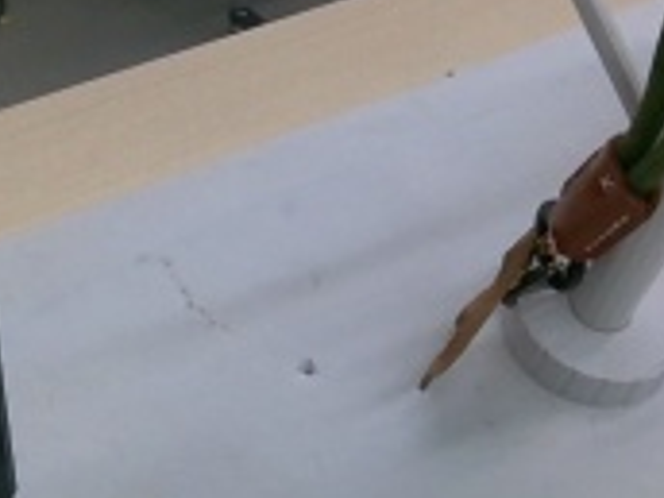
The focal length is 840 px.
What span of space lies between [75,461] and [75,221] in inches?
3.51

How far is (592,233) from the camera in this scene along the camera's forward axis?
222mm

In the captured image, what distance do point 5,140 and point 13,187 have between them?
0.03m

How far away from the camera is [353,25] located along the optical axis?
39.4 centimetres

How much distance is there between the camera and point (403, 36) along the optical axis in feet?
1.27

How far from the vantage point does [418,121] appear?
33.3 cm

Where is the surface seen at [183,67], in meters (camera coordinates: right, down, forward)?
(-0.065, -0.079, 0.369)

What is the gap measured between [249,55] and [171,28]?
1004 millimetres

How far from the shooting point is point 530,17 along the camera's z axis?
1.317 feet

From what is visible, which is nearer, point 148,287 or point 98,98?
point 148,287

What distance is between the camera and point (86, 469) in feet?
0.79

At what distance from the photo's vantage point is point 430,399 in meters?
0.26

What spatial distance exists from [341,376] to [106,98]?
0.556ft

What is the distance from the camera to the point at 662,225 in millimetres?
226

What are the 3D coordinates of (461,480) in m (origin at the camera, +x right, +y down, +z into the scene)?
(0.038, 0.069, 0.245)

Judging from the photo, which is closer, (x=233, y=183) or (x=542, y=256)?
(x=542, y=256)

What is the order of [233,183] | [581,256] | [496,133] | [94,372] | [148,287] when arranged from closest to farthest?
1. [581,256]
2. [94,372]
3. [148,287]
4. [233,183]
5. [496,133]
